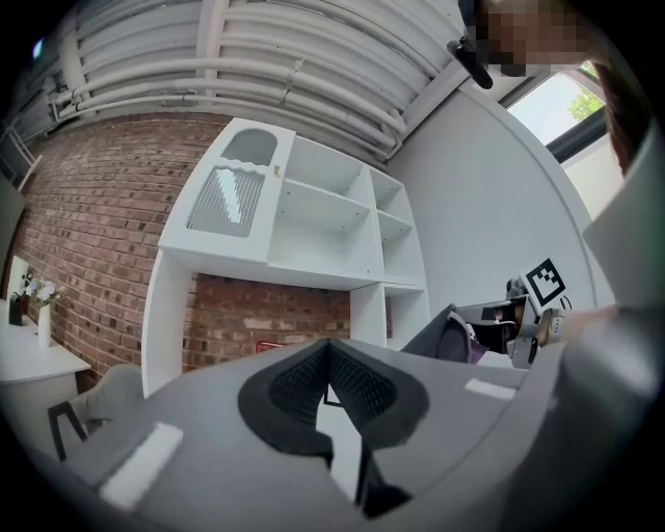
| nearer to lens (pixel x=378, y=155 / the cloth at pixel x=449, y=338) | cloth at pixel x=449, y=338 |
| pixel x=285, y=132 depth (centimetres) | 57.3 |
| range pixel x=285, y=132 to the cloth at pixel x=449, y=338 (centimetres) | 89.5 |
| true distance pixel x=400, y=162 to pixel x=413, y=227 (centimetres) | 107.9 |
| pixel x=345, y=382 depth estimate (centimetres) | 8.6 |
